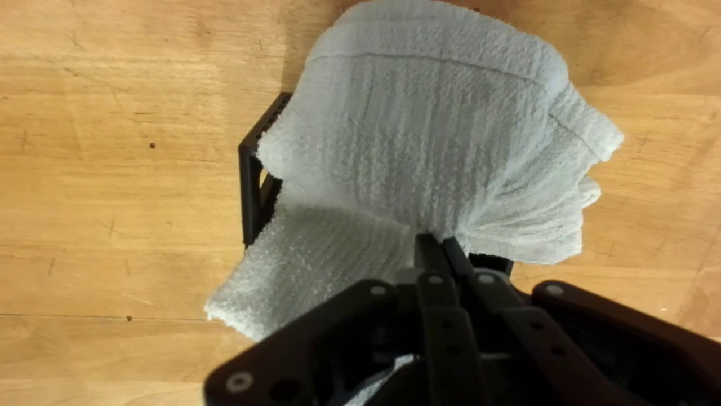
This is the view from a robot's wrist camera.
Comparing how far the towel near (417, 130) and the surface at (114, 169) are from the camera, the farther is the surface at (114, 169).
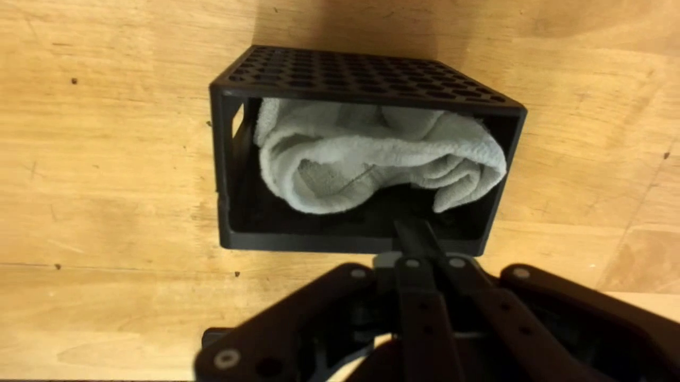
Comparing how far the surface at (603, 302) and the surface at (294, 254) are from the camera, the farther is the surface at (294, 254).
